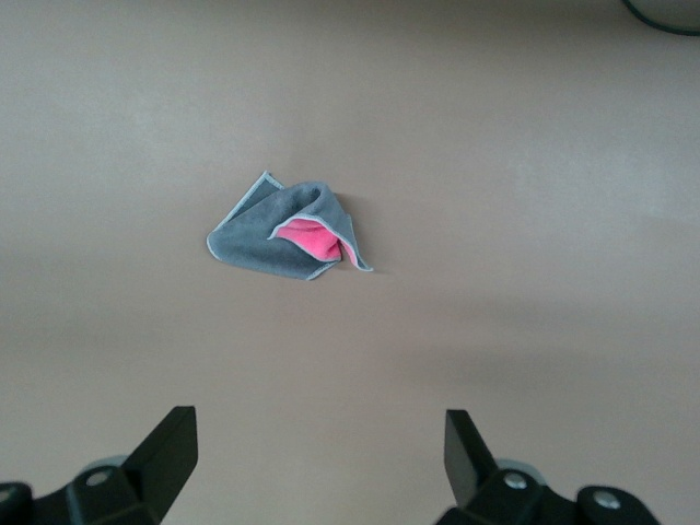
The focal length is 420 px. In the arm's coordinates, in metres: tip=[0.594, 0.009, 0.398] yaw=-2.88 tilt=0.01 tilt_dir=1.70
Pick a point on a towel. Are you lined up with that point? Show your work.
Towel: at (288, 232)
Where the gripper would land: (341, 272)
Error right in the image ~ -0.064 m
Error up in the image ~ 0.054 m
Image right, in the arm's axes = (cos(yaw), sin(yaw)) = (cos(-2.88), sin(-2.88)) = (-0.966, -0.259)
Image up, in the arm's axes = (-sin(yaw), cos(yaw)) = (0.259, -0.966)
Move = error right * image right + error up * image up = -0.064 * (-0.966, -0.259) + 0.054 * (0.259, -0.966) = (0.076, -0.036) m
Goal = tip + move = (0.594, 0.009) + (0.076, -0.036) = (0.670, -0.027) m
Length of the move = sqrt(0.076**2 + (-0.036)**2) = 0.084 m
Lined up (within 0.02 m)? 0.084 >= 0.02, so no
